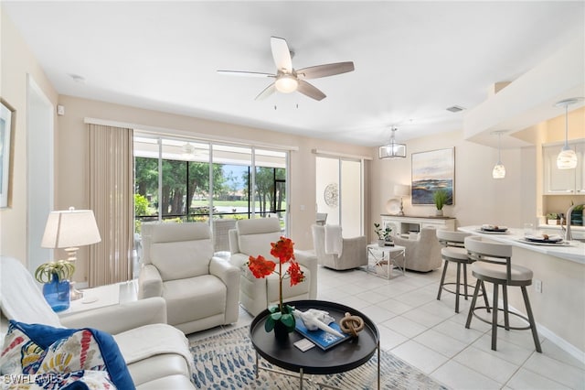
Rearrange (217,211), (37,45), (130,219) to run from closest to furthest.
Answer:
(37,45) → (130,219) → (217,211)

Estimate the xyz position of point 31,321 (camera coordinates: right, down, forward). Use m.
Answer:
(-1.19, 0.58, 1.20)

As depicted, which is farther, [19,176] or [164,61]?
[164,61]

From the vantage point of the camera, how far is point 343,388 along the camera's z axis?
1.81 meters

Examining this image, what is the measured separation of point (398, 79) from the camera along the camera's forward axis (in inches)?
119

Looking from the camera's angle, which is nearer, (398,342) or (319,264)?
(398,342)

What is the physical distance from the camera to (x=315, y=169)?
614 cm

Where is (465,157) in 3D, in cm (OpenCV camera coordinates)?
(349, -76, 529)

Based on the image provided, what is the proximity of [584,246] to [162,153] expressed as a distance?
518 cm

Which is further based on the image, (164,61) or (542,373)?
(164,61)

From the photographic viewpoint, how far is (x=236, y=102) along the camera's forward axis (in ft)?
12.5

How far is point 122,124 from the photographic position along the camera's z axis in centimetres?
384

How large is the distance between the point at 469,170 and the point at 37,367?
6259 millimetres

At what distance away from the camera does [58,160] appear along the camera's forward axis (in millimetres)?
3441

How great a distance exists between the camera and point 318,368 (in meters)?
1.39

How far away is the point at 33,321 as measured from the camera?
121cm

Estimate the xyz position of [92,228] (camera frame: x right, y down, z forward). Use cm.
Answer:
(-167, 28, 219)

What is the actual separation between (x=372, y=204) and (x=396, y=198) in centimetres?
78

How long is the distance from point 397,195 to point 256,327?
5.23 m

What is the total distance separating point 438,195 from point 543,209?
1650mm

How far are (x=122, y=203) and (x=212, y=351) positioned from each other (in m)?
2.71

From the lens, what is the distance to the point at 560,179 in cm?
391

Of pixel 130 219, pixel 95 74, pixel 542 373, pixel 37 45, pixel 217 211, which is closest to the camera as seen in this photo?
pixel 542 373
